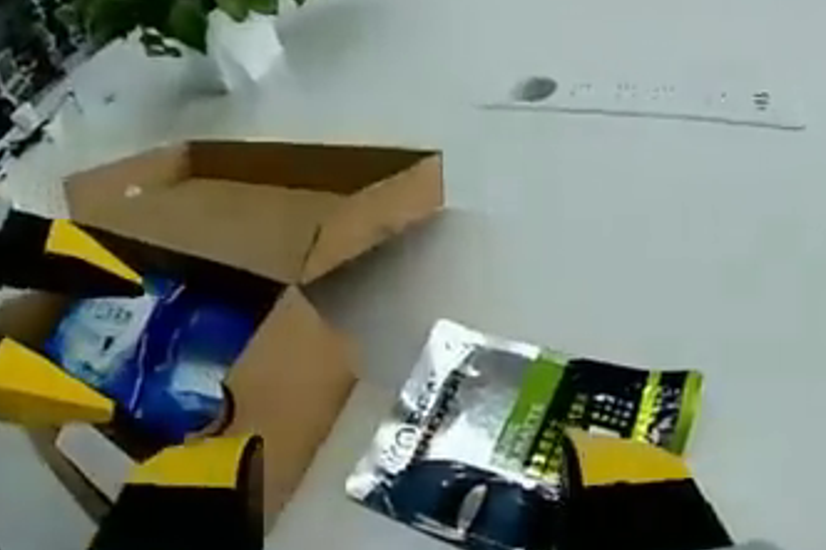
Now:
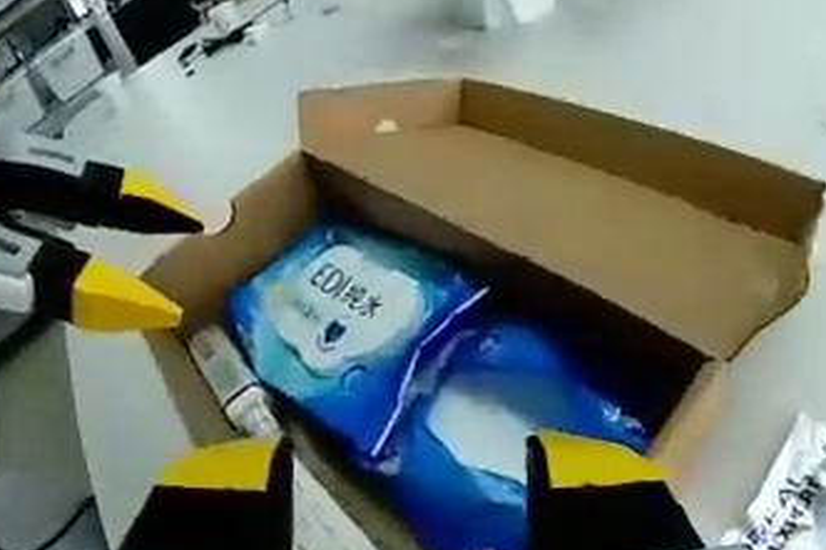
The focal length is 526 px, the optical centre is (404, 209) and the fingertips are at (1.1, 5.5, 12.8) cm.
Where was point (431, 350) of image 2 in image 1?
[159, 334]
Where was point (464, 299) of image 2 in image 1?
[171, 295]
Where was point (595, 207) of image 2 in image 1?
[278, 215]
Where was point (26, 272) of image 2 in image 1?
out of view
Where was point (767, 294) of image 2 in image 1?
[358, 235]
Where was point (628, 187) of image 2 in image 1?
[304, 195]
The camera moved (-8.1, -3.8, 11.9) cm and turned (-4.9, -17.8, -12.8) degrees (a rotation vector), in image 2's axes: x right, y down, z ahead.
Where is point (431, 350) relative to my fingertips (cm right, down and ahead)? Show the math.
Match in image 1: (159, 334)
Lens distortion: too large to triangulate
Depth by eye ≈ 23.3 cm
Right of the camera ≈ 1.2 cm
Down from the camera ≈ 6.4 cm
Offset = (right, down, depth) - fingertips = (1.2, 6.4, 23.3) - (1.1, 5.5, 12.8) = (0.1, 0.9, 10.5) cm
Would the fingertips close on that exact spot? no
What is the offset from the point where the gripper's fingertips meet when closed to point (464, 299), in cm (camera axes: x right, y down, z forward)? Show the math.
Match in image 1: (171, 295)
Lens distortion: too large to triangulate
Depth by eye ≈ 23.8 cm
Right of the camera = (x - centre x) · depth / focal length = (464 - 404) · 23.8 / 526 = 2.7 cm
Down from the camera = (y - centre y) · depth / focal length = (299 - 209) · 23.8 / 526 = 4.1 cm
Offset = (right, down, depth) - fingertips = (2.7, 4.1, 23.8) - (1.1, 5.5, 12.8) = (1.6, -1.4, 11.0) cm
Would the fingertips close on that exact spot? no
